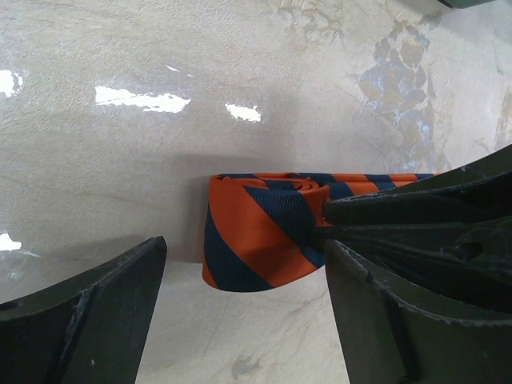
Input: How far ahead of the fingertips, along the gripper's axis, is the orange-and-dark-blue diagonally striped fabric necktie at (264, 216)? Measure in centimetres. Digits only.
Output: 0.7
